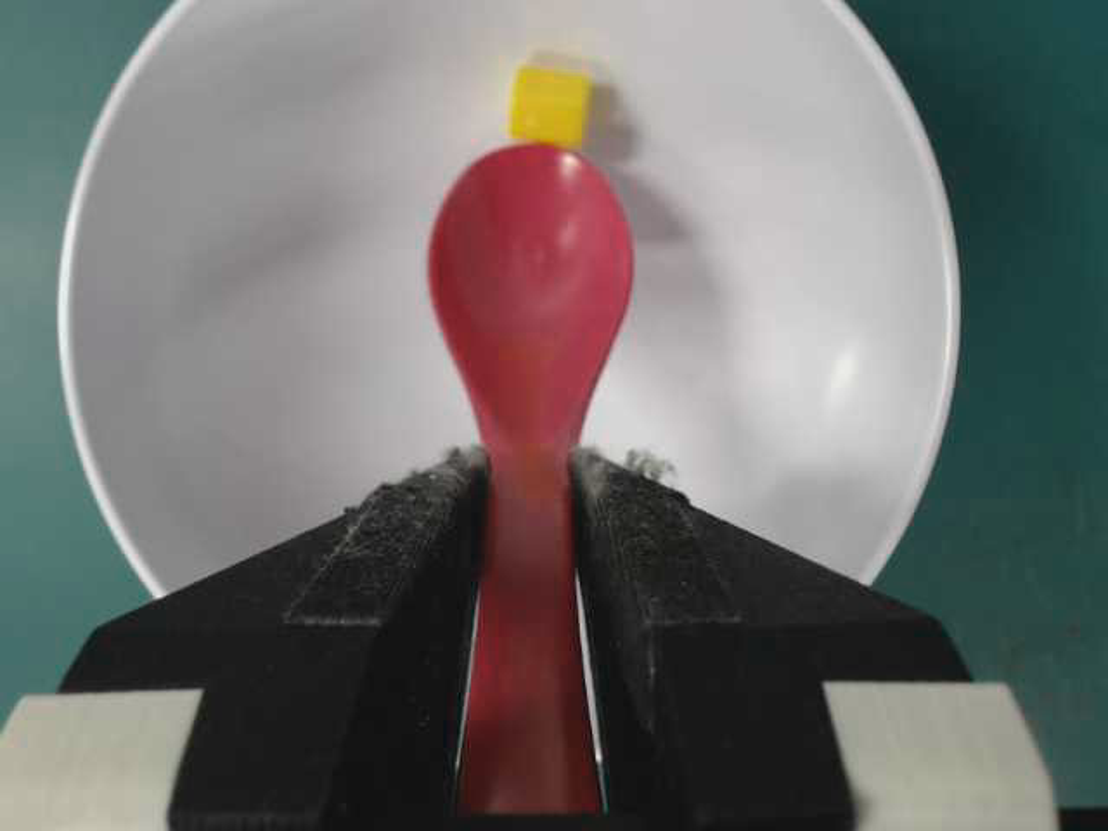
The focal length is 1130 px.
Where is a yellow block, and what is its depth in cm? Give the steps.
Position in the image: (551, 104)
Opposite edges: (511, 99), (589, 112)
Size in pixels = √((589 - 511)² + (112 - 99)²) = 79 px
Real size ≈ 1.5 cm
Distance from the camera = focal length × real size / size in pixels = 1130 × 1.5 / 79 = 21.5 cm
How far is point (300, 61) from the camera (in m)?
0.211
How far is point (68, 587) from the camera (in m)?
0.270
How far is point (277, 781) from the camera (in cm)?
7.4
